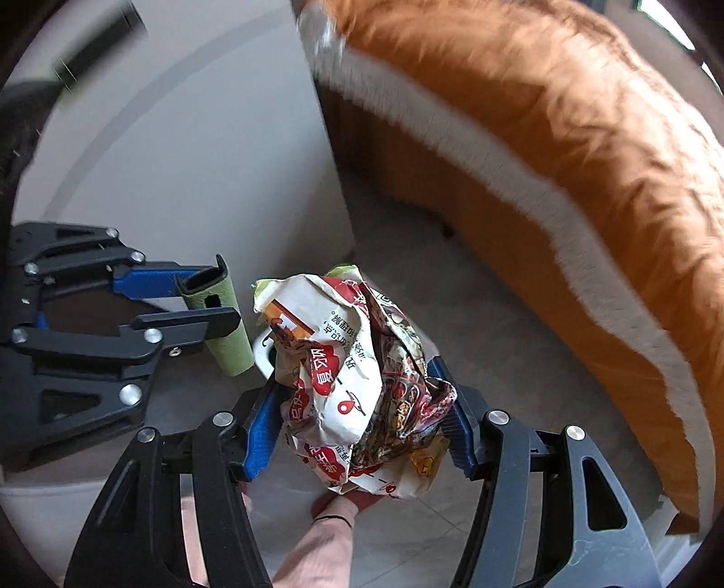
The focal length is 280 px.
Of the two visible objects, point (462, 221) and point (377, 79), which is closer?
point (377, 79)

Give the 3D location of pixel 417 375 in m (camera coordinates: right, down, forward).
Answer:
(0.018, 0.026, 0.087)

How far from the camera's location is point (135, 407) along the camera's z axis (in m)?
0.063

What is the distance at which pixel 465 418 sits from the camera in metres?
0.075

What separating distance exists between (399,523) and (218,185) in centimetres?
79.0

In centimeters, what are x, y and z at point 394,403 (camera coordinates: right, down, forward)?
(1.0, 3.3, 8.1)

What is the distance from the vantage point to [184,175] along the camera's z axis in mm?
222

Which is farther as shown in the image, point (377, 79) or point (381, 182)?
point (381, 182)

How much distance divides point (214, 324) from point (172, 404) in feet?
2.713

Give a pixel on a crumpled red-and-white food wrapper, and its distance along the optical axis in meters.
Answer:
(353, 385), 0.075 meters

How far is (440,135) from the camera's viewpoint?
346 millimetres

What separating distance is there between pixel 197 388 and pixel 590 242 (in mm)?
939

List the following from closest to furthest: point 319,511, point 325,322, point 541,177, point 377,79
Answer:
1. point 325,322
2. point 541,177
3. point 377,79
4. point 319,511

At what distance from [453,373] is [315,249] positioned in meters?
0.429

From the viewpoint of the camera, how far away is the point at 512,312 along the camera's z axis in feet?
2.144

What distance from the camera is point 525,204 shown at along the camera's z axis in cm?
32.6

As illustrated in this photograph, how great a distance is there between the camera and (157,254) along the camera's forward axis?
25.7cm

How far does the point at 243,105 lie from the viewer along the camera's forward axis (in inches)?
8.36
